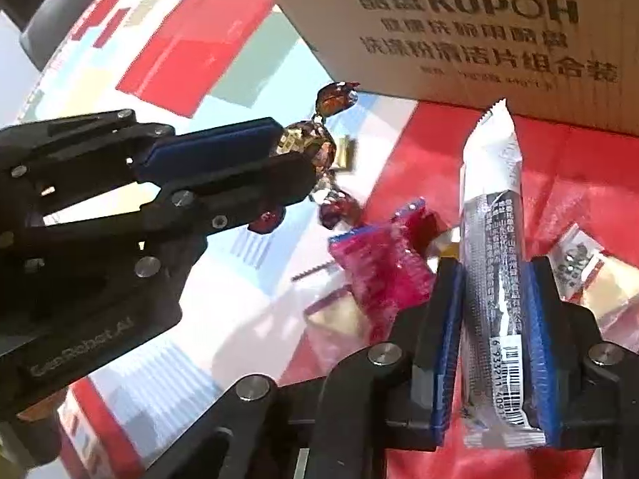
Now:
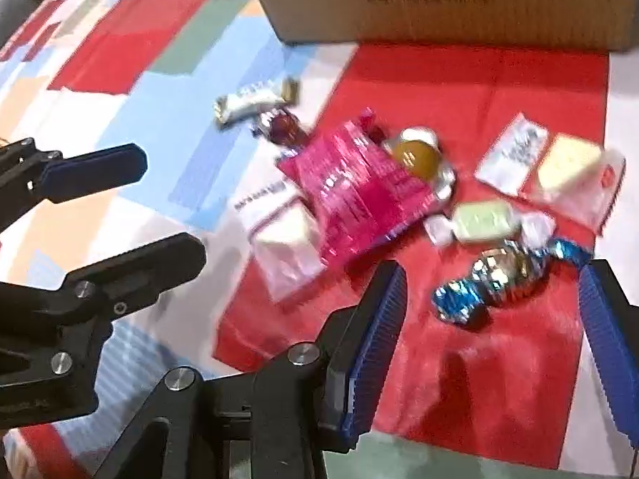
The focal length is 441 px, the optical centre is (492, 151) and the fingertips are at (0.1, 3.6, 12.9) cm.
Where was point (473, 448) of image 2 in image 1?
out of view
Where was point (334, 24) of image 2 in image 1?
[391, 83]
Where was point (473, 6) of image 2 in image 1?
[535, 90]
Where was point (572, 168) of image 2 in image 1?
[614, 299]
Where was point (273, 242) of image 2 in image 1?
[324, 326]
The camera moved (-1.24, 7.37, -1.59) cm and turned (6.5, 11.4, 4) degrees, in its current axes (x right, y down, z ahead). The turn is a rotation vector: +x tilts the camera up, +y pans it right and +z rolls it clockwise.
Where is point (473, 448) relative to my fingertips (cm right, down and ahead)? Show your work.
Match in image 1: out of view, so can't triangulate
Estimated depth ≈ 13.4 cm
Right of the camera ≈ -0.7 cm
Down from the camera ≈ 10.8 cm
From the fingertips = (right, down, depth) - fingertips = (-0.7, 10.8, 13.4) - (0.1, 3.6, 12.9) = (-0.8, 7.2, 0.5) cm
Between the fingers? no
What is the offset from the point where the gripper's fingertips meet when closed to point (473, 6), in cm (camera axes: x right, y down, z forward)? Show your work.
Match in image 1: (535, 90)
Lens distortion: small
With the camera's turn undone = (535, 90) rotated by (-6.5, -11.4, -4) degrees = (444, 141)
Shift in y = 141 - 6 = 135 px
Pixels from centre = 141 - 151 = -10 px
Depth = (focal length × move down - pixels from centre × move ahead) / shift = (441 × 7.37 - (-10) × (-1.59)) / 135 = (3250.17 - 15.9) / 135 = 3234.27 / 135 = 24.0 cm
Right of the camera ≈ -1.1 cm
Down from the camera ≈ -8.1 cm
From the fingertips = (right, down, depth) - fingertips = (-1.1, -8.1, 24.0) - (0.1, 3.6, 12.9) = (-1.2, -11.7, 11.1) cm
Between the fingers? no
